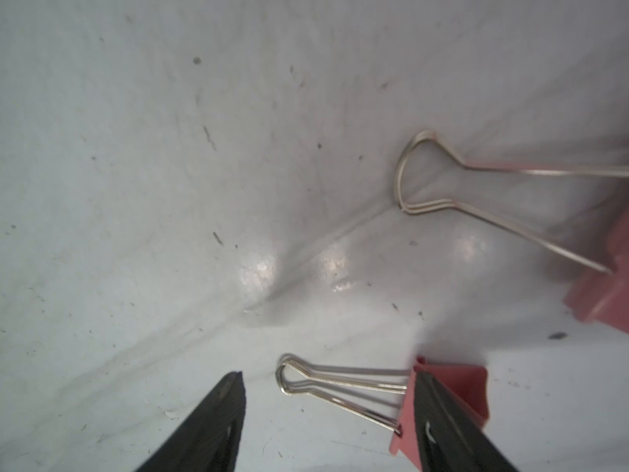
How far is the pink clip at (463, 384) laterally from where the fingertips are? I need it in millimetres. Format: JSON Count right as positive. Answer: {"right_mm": 48}
